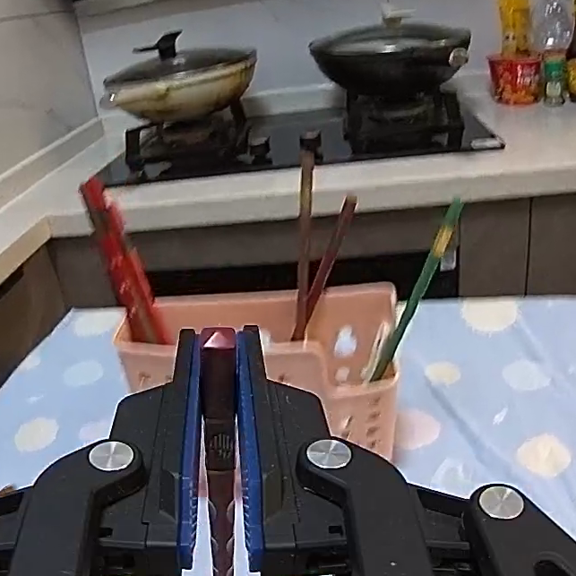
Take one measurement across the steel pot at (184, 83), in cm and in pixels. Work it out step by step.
Actual size ≈ 23.7 cm
Edges: (127, 67), (241, 95)
Apparent size = sqrt((241 - 127)^2 + (95 - 67)^2) = 117 px
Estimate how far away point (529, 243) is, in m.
0.786
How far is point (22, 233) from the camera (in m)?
0.860
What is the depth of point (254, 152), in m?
0.978
